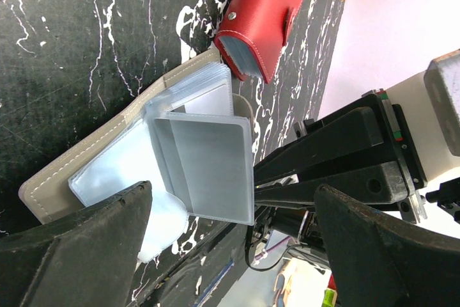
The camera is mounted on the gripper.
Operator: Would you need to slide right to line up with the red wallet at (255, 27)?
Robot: Yes.
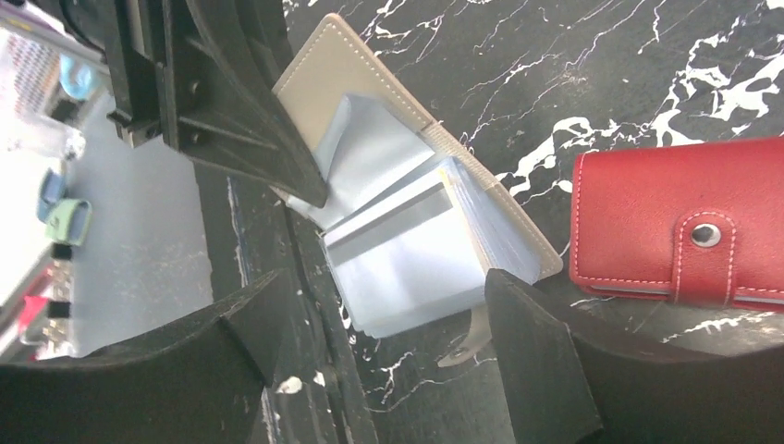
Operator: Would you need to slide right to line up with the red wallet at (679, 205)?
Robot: Yes.
